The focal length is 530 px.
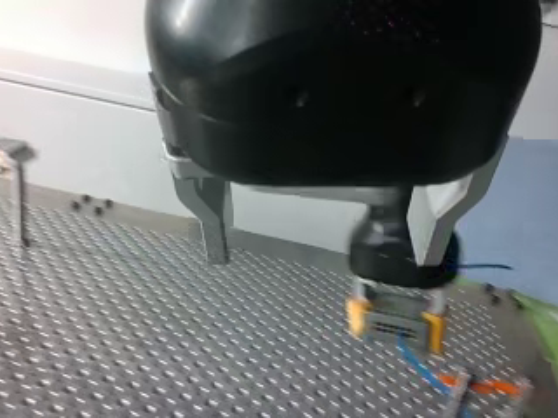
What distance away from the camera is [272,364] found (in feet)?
1.475

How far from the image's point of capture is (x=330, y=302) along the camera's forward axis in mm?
566

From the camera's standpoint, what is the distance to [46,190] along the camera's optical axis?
0.705 metres

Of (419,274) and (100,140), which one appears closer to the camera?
(419,274)

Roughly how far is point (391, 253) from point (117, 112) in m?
0.859

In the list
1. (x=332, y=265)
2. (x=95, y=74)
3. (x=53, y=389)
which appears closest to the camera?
(x=53, y=389)

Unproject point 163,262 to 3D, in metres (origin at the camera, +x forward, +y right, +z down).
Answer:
(0.583, -0.128, 0.059)

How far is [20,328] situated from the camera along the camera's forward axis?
0.437 meters

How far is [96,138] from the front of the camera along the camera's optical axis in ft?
3.524

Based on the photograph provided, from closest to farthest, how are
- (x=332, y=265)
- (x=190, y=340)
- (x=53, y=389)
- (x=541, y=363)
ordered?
(x=53, y=389) → (x=190, y=340) → (x=541, y=363) → (x=332, y=265)

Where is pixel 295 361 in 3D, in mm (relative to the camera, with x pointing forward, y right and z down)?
(459, 14, 133)

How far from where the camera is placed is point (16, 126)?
1089 millimetres

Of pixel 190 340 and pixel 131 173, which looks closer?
pixel 190 340

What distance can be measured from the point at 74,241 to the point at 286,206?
57.8 centimetres

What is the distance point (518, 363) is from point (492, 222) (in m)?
0.287

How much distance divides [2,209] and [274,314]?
0.356m

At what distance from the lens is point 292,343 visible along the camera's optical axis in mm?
482

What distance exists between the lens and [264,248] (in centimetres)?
66.0

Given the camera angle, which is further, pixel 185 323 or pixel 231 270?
pixel 231 270

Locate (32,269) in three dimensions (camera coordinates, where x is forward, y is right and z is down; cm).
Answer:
(52.5, -24.3, 5.9)

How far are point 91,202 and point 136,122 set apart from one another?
400 mm

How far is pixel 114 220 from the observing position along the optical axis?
660 millimetres

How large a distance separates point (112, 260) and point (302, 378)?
251 millimetres
